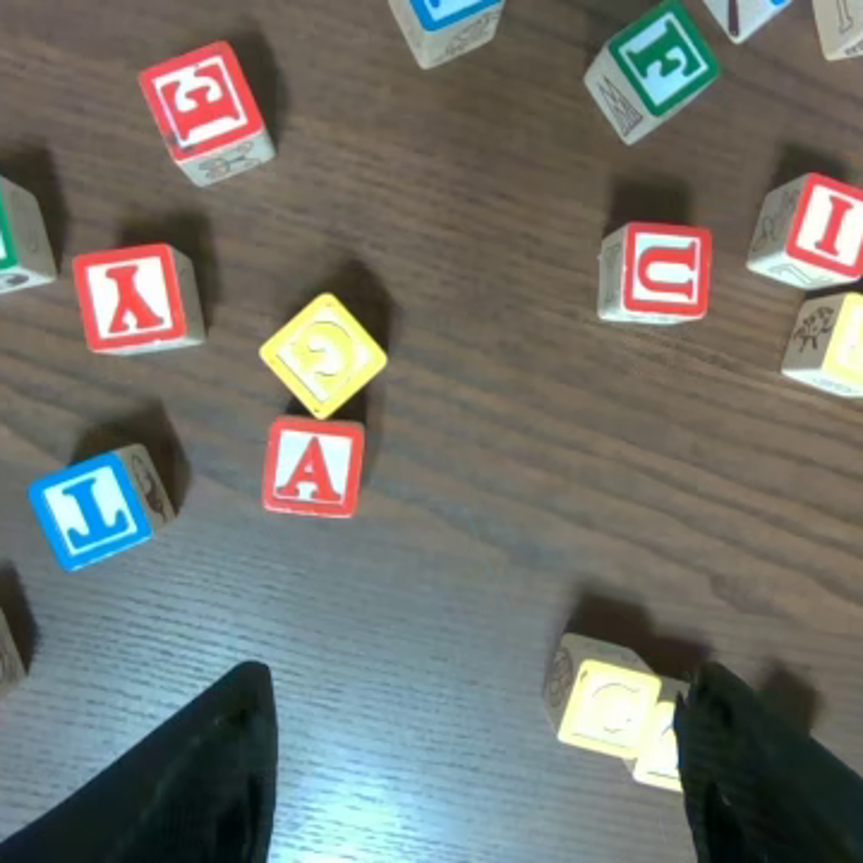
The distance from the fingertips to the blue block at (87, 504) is 19.0 cm.
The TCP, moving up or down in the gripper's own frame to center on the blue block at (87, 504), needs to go 5.5 cm down.
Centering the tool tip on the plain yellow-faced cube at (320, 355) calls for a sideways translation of 4.8 cm left.
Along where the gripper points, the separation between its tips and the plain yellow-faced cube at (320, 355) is 16.3 cm.
